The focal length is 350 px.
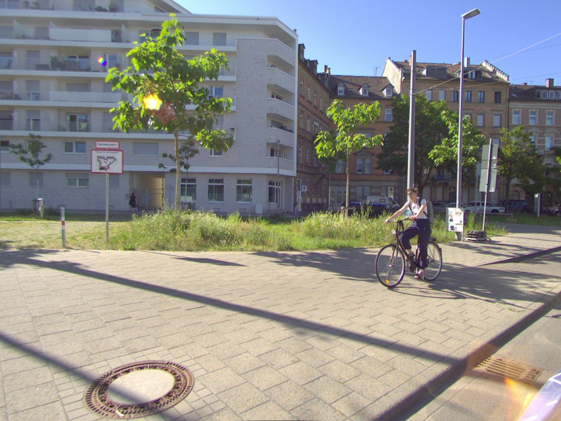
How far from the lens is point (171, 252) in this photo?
8.23 metres

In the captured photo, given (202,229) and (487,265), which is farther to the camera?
(202,229)

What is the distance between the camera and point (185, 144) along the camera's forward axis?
78.1 ft

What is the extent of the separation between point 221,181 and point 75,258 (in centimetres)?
2793

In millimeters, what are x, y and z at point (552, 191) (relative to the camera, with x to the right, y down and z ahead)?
(47147, -3159, 60150)

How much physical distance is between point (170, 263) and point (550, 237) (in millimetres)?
17084

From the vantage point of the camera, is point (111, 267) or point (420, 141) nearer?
point (111, 267)

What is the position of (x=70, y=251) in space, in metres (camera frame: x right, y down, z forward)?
(-4.79, 0.88, 7.94)

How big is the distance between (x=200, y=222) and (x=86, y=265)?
394 centimetres

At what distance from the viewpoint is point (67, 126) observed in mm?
34214

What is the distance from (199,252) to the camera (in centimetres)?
833

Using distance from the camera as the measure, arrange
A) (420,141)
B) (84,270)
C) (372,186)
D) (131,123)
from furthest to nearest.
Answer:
(372,186) > (420,141) > (131,123) > (84,270)

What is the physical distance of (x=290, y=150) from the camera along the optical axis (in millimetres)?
37293

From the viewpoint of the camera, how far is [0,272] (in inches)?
227

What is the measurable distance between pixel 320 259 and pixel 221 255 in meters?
2.28

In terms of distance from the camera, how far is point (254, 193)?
34590 mm

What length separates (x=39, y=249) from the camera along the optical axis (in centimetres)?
812

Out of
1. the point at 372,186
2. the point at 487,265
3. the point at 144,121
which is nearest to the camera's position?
the point at 487,265

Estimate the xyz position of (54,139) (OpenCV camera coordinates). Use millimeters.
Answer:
(-21721, -6570, 33491)

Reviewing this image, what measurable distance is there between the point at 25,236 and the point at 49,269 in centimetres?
586

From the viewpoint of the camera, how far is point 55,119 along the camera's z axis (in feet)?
110

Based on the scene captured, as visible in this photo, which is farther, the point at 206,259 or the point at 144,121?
the point at 144,121

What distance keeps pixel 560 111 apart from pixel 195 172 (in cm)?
5308
